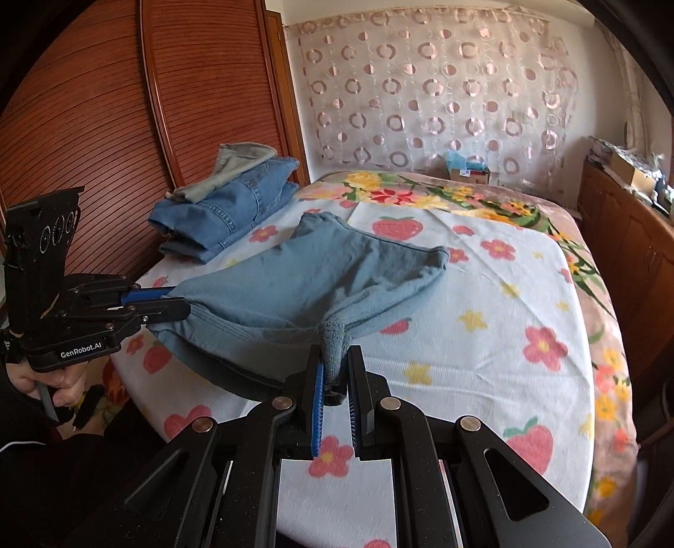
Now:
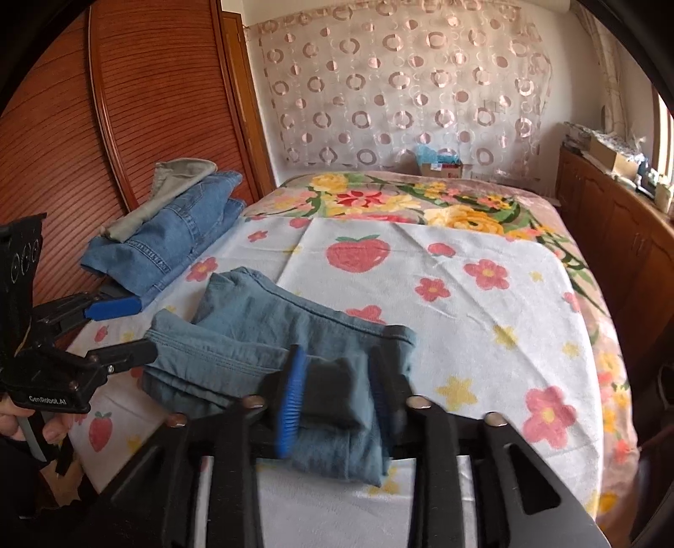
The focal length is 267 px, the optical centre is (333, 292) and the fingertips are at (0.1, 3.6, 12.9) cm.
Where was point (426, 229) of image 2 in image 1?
[452, 215]
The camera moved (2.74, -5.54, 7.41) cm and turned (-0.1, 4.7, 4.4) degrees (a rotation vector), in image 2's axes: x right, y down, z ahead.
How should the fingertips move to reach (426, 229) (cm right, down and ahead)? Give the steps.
In image 1: (452, 215)
Lens distortion: too large to triangulate
Estimated depth ≈ 33.2 cm
Right of the camera ≈ 12.4 cm
Down from the camera ≈ -8.4 cm
From the fingertips = (right, down, depth) − fingertips = (12.4, -8.4, 33.2) − (0.1, 3.6, 12.9) = (12.3, -12.0, 20.3) cm
Between the fingers? no
